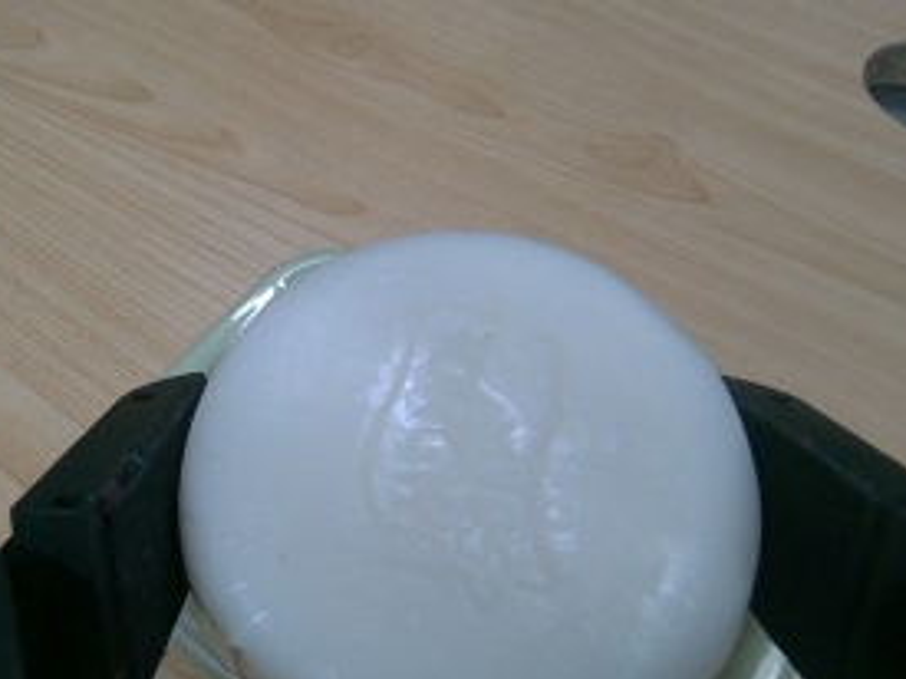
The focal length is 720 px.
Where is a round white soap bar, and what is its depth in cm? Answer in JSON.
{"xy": [472, 505], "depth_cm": 7.1}
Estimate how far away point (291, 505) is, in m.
0.072
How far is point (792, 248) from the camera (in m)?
0.199
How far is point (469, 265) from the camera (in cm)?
8.3
